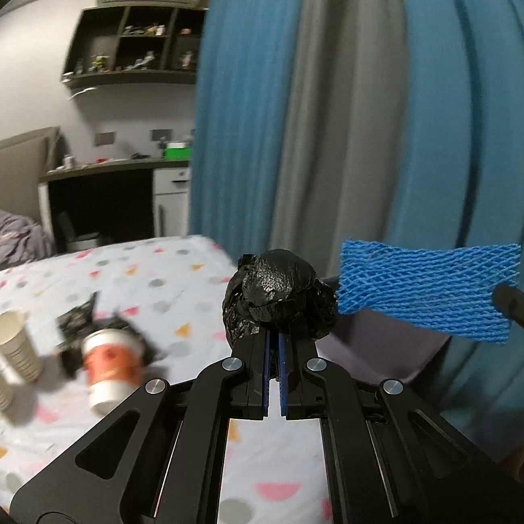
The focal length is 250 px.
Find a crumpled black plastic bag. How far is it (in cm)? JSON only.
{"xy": [277, 296], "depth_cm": 10.0}
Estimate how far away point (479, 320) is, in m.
0.136
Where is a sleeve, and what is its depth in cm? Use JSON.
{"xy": [427, 288], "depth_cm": 17.5}
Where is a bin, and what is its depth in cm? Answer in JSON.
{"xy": [382, 347], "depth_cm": 46.3}
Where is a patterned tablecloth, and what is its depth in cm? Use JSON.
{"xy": [136, 282], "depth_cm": 41.5}
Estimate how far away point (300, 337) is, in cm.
9.3
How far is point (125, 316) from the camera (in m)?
0.325
